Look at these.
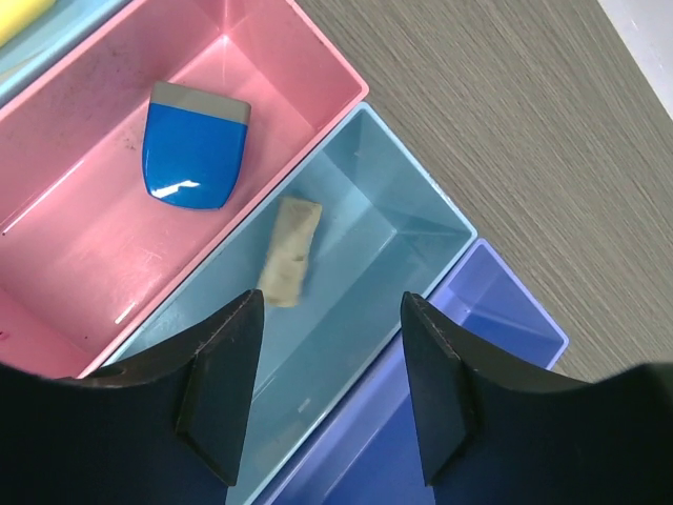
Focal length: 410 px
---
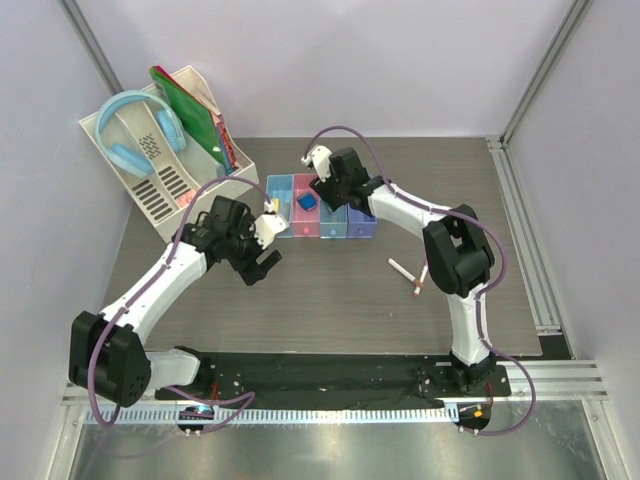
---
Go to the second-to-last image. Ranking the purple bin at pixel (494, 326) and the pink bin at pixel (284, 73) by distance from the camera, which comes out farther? the purple bin
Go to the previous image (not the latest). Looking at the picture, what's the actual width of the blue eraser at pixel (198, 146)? about 4.1 centimetres
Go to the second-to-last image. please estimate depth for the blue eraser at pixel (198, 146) about 18.0 centimetres
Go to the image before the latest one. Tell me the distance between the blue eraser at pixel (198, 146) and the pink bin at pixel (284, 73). about 5.2 centimetres
